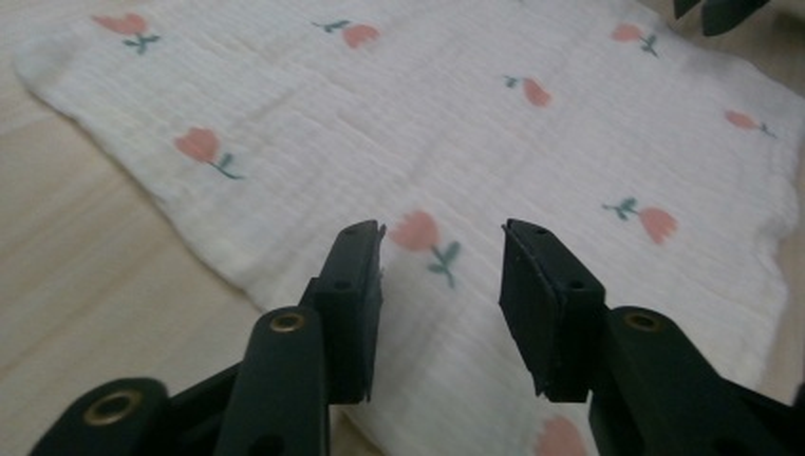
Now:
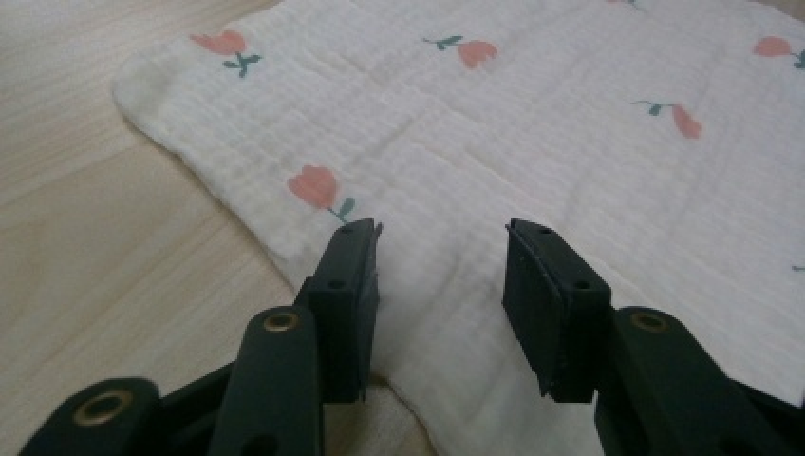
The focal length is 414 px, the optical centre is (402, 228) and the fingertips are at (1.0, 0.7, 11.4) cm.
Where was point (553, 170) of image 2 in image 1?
[413, 131]
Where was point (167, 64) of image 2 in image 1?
[69, 42]
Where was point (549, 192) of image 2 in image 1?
[406, 149]
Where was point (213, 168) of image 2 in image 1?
[105, 129]
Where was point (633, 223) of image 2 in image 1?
[475, 173]
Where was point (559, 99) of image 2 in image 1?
[428, 74]
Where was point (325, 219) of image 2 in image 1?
[205, 170]
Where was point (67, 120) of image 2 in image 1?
out of view
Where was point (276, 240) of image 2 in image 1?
[158, 185]
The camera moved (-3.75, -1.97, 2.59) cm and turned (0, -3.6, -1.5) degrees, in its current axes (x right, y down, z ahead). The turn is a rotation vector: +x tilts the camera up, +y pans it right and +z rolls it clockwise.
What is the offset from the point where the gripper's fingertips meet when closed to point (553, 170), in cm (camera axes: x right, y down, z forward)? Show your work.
Same point in image 1: (413, 131)
Lens distortion: small
Corrected for the turn = (413, 131) rotated by (0, 3.6, 1.5) degrees = (442, 131)
Parallax in x = 442 - 553 = -111 px
Pixels from centre = 442 - 402 = 40 px
Depth = (focal length * move right - pixels from centre * move ahead) / parallax = (414 * (-3.75) - 40 * 2.59) / (-111) = (-1552.5 - 103.6) / (-111) = -1656.1 / (-111) = 14.9 cm
Right of the camera = (x - centre x) * depth / focal length = (553 - 402) * 14.9 / 414 = 5.4 cm
Down from the camera = (y - centre y) * depth / focal length = (170 - 228) * 14.9 / 414 = -2.1 cm
From the fingertips = (right, down, depth) - fingertips = (5.4, -2.1, 14.9) - (1.0, 0.7, 11.4) = (4.4, -2.8, 3.5) cm
If I closed now, would that point be between the fingertips? no
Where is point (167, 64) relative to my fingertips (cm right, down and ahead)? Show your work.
Same point in image 1: (69, 42)
Lens distortion: small
Corrected for the turn = (69, 42) rotated by (0, 3.6, 1.5) degrees = (114, 43)
Parallax in x = 114 - 167 = -53 px
Pixels from centre = 114 - 402 = -288 px
Depth = (focal length * move right - pixels from centre * move ahead) / parallax = (414 * (-3.75) - (-288) * 2.59) / (-53) = (-1552.5 - (-745.92)) / (-53) = -806.58 / (-53) = 15.2 cm
Right of the camera = (x - centre x) * depth / focal length = (167 - 402) * 15.2 / 414 = -8.6 cm
Down from the camera = (y - centre y) * depth / focal length = (64 - 228) * 15.2 / 414 = -6.0 cm
From the fingertips = (right, down, depth) - fingertips = (-8.6, -6.0, 15.2) - (1.0, 0.7, 11.4) = (-9.6, -6.7, 3.8) cm
If I closed now, would that point be between the fingertips? no
